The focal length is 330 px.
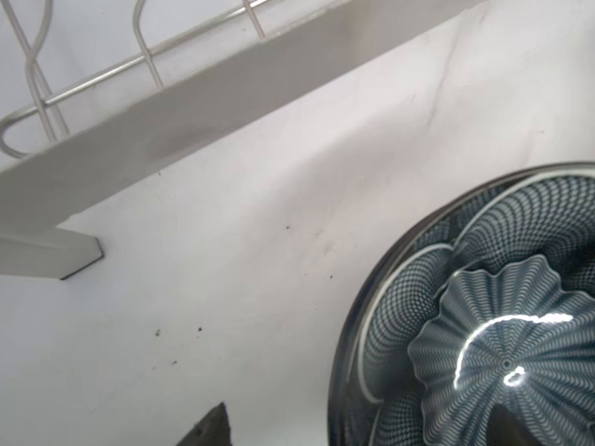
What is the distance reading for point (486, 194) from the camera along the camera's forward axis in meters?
0.074

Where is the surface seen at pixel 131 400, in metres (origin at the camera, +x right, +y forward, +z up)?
(-0.067, 0.151, -0.070)

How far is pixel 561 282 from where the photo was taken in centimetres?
9.7

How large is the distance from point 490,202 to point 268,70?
7.1 centimetres

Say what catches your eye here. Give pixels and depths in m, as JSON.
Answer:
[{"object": "navy bowl", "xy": [555, 309], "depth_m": 0.100}]

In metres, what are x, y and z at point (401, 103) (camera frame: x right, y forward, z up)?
(0.050, 0.152, 0.053)

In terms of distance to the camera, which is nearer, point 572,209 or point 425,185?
point 572,209

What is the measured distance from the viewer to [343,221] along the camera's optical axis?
0.148 meters

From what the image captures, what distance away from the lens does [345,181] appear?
150 mm

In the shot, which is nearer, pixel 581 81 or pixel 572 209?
pixel 572 209

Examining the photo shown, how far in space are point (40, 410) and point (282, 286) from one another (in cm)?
11.0

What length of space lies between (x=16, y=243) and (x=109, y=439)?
82 mm

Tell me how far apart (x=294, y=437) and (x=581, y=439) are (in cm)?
10.8

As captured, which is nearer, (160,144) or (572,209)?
(572,209)

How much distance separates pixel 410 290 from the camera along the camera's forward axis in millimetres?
88

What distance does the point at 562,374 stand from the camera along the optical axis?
9.9cm

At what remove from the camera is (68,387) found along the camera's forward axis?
6.15 inches

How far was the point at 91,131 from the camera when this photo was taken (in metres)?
0.094
